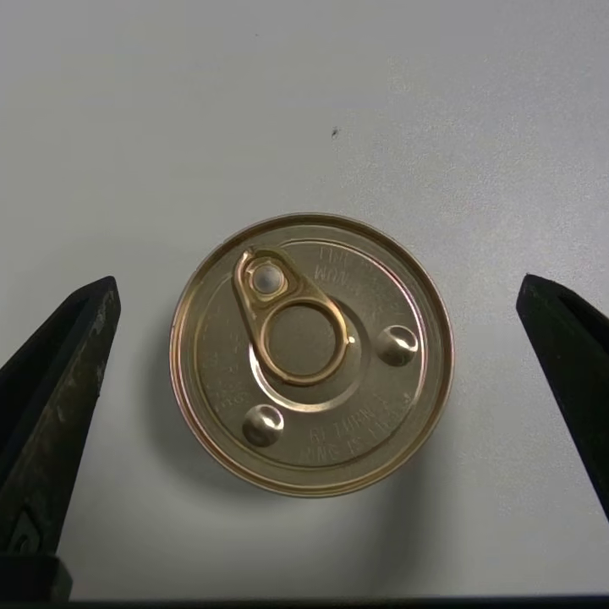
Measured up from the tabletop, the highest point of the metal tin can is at 0.035 meters.
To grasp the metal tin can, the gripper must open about 0.067 meters.
